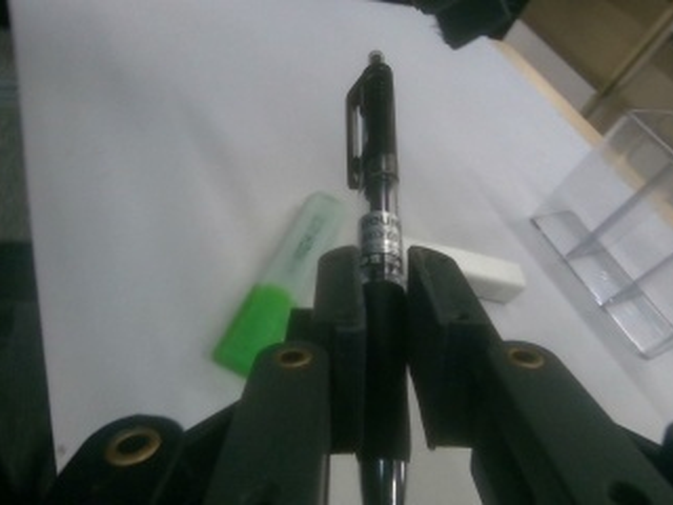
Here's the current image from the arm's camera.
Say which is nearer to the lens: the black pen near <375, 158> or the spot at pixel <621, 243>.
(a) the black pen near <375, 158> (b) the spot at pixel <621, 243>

a

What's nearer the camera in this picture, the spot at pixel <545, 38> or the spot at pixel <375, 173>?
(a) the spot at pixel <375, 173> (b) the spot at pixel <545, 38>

a

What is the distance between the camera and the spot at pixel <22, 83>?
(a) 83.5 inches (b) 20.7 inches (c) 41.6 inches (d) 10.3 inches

d

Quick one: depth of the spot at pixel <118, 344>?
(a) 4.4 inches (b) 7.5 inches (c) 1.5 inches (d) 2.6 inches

b

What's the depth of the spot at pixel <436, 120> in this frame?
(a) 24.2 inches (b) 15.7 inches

b

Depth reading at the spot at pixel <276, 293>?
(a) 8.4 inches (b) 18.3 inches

a

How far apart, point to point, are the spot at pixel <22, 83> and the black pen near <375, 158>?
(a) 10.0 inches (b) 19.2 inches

a

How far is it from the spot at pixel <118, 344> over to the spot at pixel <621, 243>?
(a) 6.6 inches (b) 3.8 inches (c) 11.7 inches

c

